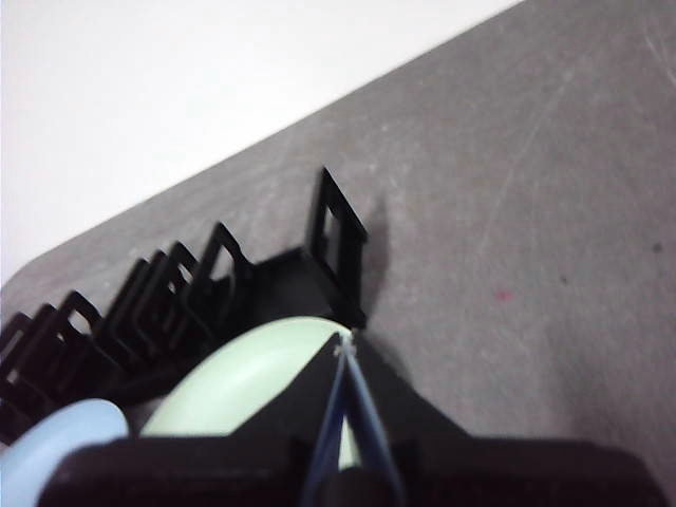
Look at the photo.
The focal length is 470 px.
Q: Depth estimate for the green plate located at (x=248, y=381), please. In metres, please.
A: The green plate located at (x=248, y=381) sits about 0.318 metres away.
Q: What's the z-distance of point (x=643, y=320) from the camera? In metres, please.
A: 0.247 metres from the camera.
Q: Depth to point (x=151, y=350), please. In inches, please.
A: Roughly 15.6 inches from the viewpoint.
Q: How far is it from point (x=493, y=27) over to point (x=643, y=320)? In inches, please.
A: Somewhere around 20.8 inches.
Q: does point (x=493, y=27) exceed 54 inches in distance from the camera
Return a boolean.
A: False
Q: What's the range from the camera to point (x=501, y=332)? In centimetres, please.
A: It's about 28.6 centimetres away.
